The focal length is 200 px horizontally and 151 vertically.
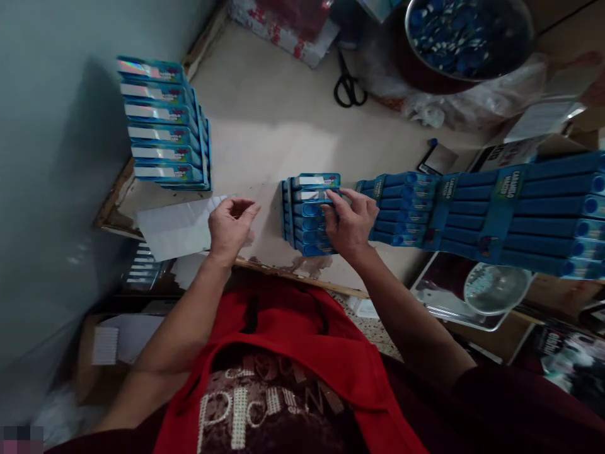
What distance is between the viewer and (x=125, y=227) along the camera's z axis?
46.3cm

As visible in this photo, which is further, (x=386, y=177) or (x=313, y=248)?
(x=386, y=177)

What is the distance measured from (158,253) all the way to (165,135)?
1.228 ft

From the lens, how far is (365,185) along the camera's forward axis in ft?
1.888

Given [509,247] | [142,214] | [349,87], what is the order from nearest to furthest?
[509,247], [142,214], [349,87]

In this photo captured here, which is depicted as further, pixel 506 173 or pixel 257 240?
pixel 257 240

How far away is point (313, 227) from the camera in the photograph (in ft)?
1.254

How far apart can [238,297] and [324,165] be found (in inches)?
23.22

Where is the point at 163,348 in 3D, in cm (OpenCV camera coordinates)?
(-18.9, 21.8, 26.2)

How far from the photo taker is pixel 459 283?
2.302 ft

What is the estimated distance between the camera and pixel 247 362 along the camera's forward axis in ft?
0.685

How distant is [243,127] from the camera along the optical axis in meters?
0.479

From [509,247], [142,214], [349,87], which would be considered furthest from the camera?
[349,87]

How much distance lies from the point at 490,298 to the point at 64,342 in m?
1.518

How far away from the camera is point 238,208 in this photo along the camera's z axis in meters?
0.366

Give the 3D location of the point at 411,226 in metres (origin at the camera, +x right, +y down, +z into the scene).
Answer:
(0.240, -0.001, 0.451)

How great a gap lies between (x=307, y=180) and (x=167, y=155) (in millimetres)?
228

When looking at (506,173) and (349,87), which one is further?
(349,87)

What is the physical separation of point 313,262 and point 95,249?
0.653 metres

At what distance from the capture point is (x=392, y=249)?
2.287 feet

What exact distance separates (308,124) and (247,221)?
417 millimetres

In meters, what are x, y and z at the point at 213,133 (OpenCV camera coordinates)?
(-0.214, -0.296, 0.459)

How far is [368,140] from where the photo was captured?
581mm
